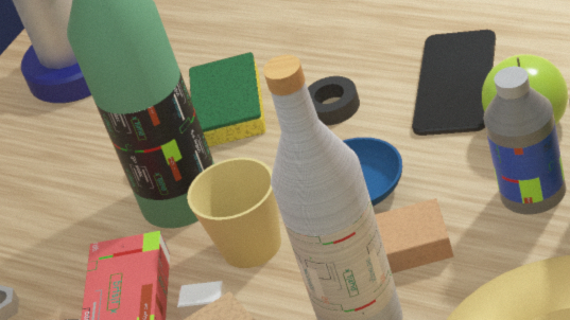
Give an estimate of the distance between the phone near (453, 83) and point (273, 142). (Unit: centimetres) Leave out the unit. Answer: 20
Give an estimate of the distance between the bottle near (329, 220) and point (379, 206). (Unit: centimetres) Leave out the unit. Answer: 25
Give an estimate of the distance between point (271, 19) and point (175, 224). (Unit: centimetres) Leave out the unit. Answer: 34
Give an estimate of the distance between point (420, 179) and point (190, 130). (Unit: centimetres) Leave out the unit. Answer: 23
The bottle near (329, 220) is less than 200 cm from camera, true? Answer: yes
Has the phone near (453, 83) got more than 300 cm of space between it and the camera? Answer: no
